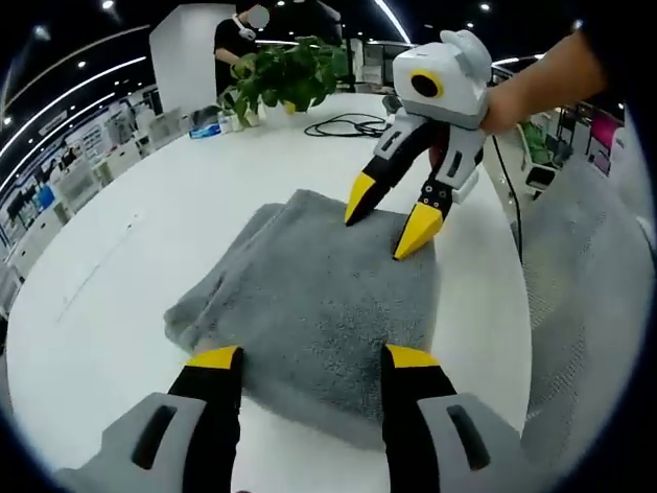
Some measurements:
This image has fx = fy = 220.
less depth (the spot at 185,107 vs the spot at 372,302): spot at 372,302
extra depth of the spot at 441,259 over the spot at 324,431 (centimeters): 10.6
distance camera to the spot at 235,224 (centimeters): 26.6
